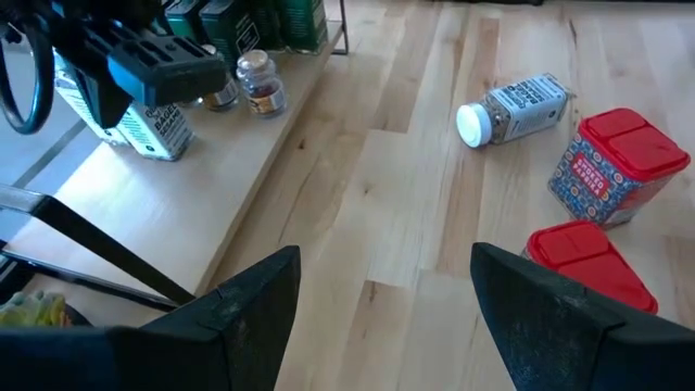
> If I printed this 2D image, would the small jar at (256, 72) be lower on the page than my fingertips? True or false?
False
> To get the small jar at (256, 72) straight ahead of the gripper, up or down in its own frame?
up
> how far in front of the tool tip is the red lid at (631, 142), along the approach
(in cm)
16.2
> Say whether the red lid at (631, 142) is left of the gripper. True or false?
False
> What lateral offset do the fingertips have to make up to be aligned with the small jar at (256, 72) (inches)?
3.9 left
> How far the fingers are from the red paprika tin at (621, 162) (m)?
0.242
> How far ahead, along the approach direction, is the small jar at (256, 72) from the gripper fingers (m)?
0.257
